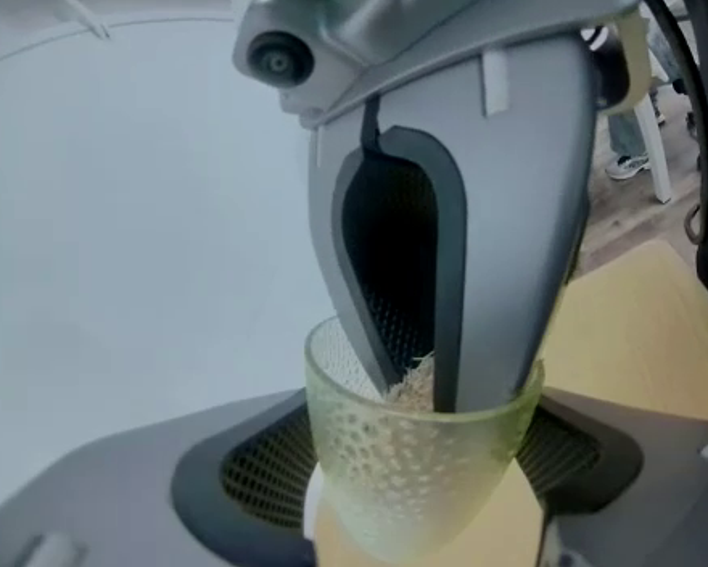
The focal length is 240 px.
Tell me if the spot at (559, 332) is farther away than the spot at (284, 231). Yes or no?
=> No
What's the range from the camera to the spot at (203, 314)? [m]
=> 0.443 meters
Check: the spot at (227, 261) nearer than 0.31 meters to camera? Yes or no?
=> No
How far into the scene is the spot at (234, 351), counting from the camera? [m]
=> 0.447 meters
